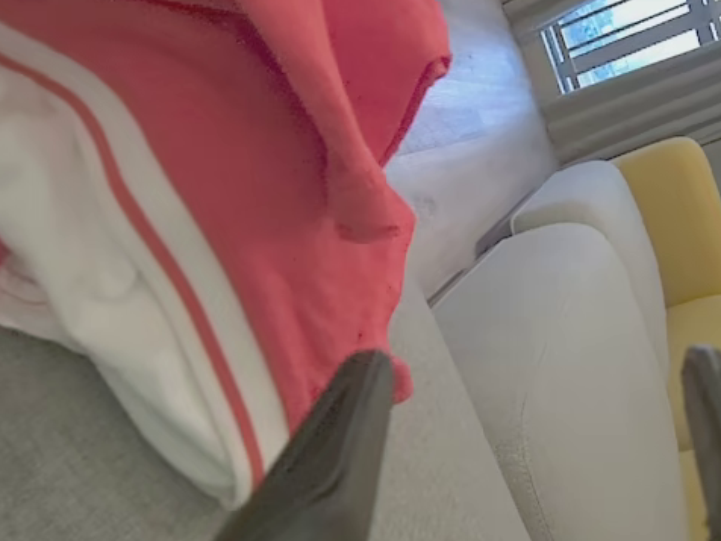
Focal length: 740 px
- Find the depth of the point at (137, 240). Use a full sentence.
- From where the picture was taken, the point at (137, 240) is about 0.184 meters away.
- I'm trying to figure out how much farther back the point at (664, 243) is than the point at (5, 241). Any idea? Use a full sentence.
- From the camera, the point at (664, 243) is more distant than the point at (5, 241) by 2.493 meters.
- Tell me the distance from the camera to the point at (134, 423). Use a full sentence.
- Measured from the camera, the point at (134, 423) is 0.204 meters away.
